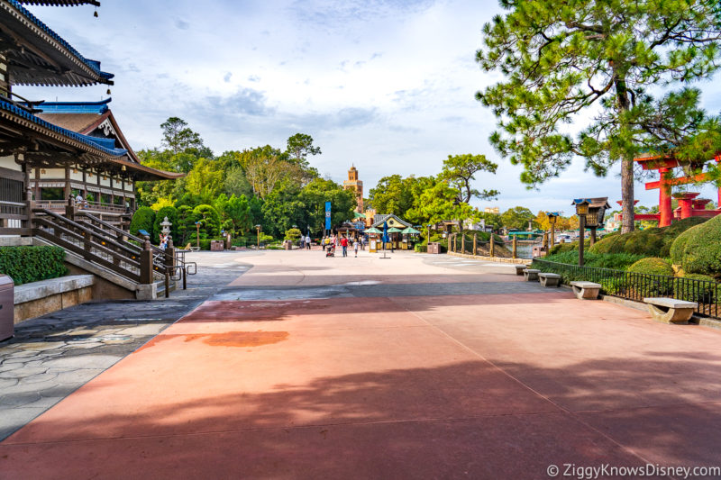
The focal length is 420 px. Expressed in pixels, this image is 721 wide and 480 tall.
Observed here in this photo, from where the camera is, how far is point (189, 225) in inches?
1624

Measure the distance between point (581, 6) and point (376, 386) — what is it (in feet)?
46.6

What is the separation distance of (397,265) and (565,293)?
11.8 m

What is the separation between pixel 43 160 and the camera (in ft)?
44.0

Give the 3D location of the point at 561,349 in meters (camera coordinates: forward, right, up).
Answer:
(6.26, 3.01, -1.65)

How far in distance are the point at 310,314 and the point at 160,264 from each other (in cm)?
675

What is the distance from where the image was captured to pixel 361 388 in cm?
465

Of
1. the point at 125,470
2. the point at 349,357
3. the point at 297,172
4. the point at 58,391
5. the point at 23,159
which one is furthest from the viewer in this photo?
the point at 297,172

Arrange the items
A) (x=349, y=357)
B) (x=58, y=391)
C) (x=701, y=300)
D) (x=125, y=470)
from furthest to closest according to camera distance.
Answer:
(x=701, y=300)
(x=349, y=357)
(x=58, y=391)
(x=125, y=470)

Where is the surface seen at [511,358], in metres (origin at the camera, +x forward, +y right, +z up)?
(5.81, 2.10, -1.65)

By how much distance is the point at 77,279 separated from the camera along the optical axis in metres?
9.87

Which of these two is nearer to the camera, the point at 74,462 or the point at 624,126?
the point at 74,462

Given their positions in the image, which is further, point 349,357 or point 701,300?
point 701,300

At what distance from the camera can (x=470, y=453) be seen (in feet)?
10.8

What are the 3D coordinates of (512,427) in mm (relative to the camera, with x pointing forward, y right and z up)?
(3727, 1354, -1671)

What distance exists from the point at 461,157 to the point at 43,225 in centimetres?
4207

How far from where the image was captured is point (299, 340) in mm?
6719

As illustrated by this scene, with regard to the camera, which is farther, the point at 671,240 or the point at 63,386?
the point at 671,240

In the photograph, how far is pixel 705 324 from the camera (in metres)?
7.92

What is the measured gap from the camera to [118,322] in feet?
26.5

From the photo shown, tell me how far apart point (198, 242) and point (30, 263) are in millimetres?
30861

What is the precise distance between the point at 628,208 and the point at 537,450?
48.7 ft

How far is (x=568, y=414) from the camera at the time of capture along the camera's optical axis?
3986mm
